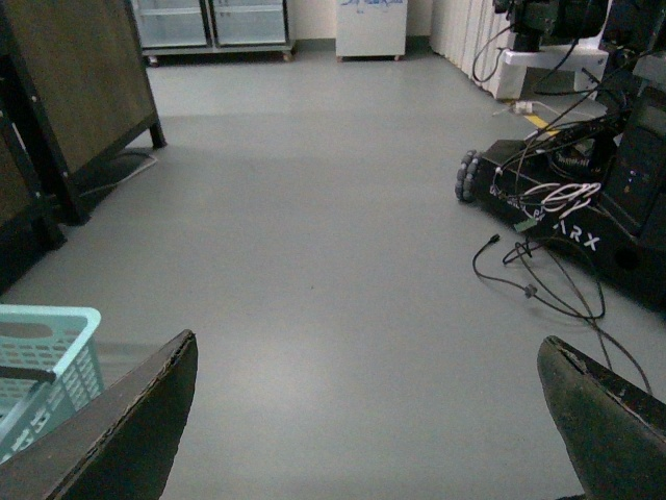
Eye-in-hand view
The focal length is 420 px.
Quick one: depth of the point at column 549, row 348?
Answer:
approx. 0.096 m
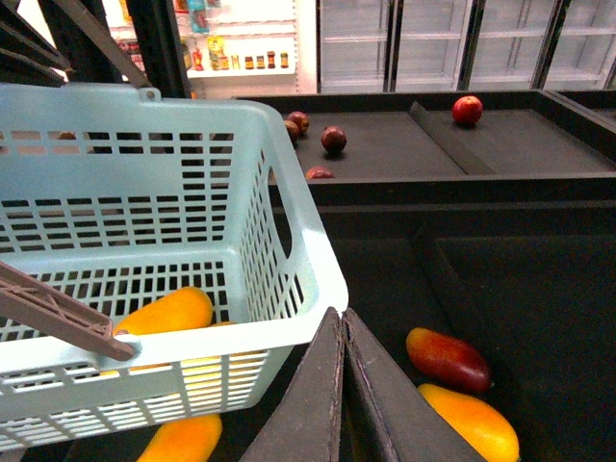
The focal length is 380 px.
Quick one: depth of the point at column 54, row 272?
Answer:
approx. 0.432 m
